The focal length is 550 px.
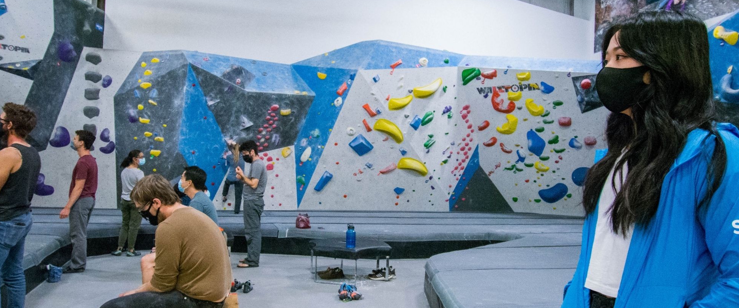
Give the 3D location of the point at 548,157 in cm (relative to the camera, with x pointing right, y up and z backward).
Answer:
(299, -6, -924)

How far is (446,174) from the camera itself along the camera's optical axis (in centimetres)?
940

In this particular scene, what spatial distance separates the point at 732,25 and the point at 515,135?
11.5ft

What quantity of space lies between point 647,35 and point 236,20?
27.0 ft

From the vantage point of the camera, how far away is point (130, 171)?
564 cm

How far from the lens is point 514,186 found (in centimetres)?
948

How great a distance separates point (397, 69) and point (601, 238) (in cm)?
815

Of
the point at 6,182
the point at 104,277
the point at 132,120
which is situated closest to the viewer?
the point at 6,182

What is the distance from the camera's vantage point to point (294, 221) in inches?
281

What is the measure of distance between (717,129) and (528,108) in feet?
27.2

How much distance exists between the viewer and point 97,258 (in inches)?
229

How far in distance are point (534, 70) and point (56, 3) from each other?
23.4 ft

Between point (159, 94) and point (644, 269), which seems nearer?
point (644, 269)

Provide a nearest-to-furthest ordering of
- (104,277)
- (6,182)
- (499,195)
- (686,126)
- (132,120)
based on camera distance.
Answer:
(686,126), (6,182), (104,277), (132,120), (499,195)

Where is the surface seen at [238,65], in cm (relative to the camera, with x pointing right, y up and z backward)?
(-205, 139, -860)

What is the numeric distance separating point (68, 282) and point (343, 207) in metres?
4.91

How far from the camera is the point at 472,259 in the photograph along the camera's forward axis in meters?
4.54

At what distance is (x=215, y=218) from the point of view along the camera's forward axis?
4.64m

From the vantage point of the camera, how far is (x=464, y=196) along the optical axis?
954 centimetres

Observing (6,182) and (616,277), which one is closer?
(616,277)

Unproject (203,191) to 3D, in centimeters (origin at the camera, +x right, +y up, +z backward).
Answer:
(-142, -32, -466)

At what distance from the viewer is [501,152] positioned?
9399mm

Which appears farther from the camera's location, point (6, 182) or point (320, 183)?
point (320, 183)
